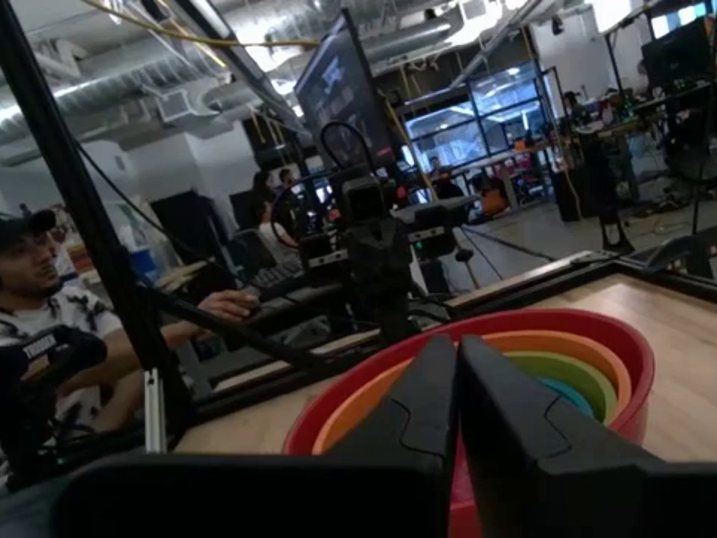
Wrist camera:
### How distant is the red bowl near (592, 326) from the gripper fingertips? A rough figure will do.
254 mm

